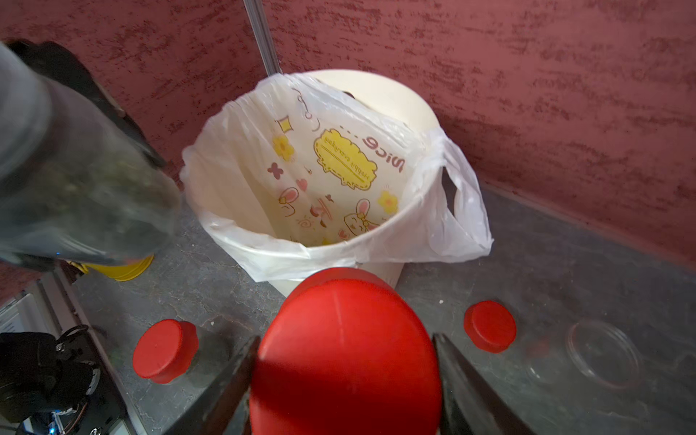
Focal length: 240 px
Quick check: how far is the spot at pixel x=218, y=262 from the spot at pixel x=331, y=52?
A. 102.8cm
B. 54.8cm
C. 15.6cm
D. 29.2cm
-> B
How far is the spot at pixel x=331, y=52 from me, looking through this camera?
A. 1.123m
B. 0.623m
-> B
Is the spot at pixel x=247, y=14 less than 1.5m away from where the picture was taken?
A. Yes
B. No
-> A
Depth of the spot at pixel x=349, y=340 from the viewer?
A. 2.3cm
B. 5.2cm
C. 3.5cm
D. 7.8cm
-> D
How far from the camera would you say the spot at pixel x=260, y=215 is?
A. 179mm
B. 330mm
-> B
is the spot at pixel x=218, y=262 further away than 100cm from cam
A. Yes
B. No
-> B
